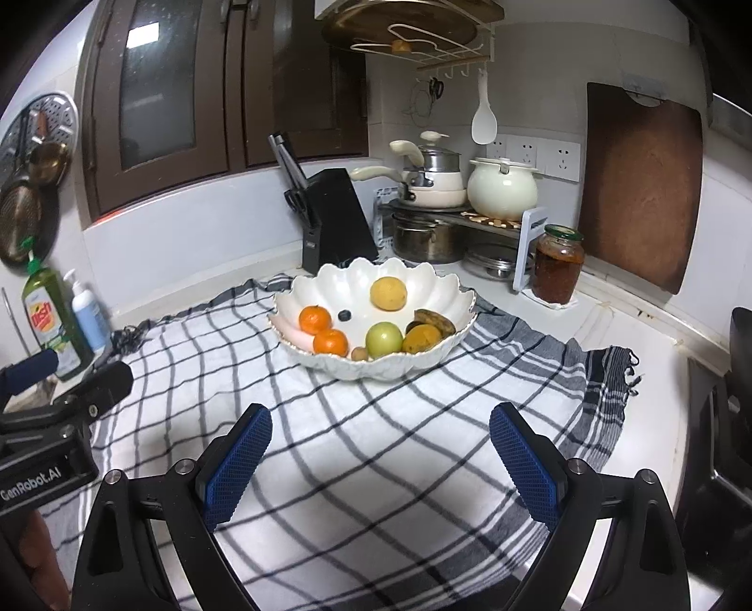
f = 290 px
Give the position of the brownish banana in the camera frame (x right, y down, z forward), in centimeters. [7.4, -0.5, 38.8]
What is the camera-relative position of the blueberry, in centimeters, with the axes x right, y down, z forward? [-5.4, -1.3, 45.1]
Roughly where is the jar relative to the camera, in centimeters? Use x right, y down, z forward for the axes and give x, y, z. [33.1, -10.9, 45.7]
